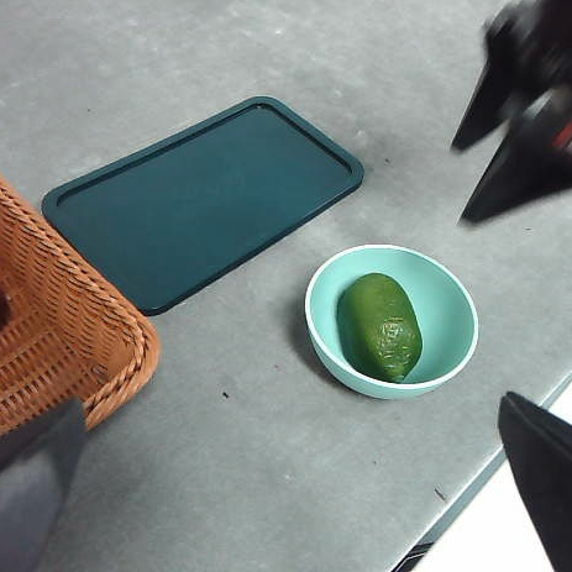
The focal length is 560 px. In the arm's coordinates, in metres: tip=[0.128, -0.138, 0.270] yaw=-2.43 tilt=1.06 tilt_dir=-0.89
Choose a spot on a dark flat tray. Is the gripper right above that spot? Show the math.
Dark flat tray: at (204, 203)
Spot straight below the gripper: below the image
Error right in the image ≈ -0.070 m
Error up in the image ≈ 0.320 m
Image right, in the arm's axes = (cos(yaw), sin(yaw)) = (cos(-2.43), sin(-2.43)) = (-0.757, -0.653)
Image up, in the arm's axes = (-sin(yaw), cos(yaw)) = (0.653, -0.757)
Move = error right · image right + error up · image up = -0.070 · (-0.757, -0.653) + 0.320 · (0.653, -0.757) = (0.262, -0.197) m
Goal = tip + move = (0.128, -0.138) + (0.262, -0.197) = (0.390, -0.335) m
Distance to move = √(0.262² + (-0.197)²) = 0.328 m
Lined up (within 0.02 m)? 0.328 ≥ 0.02, so no
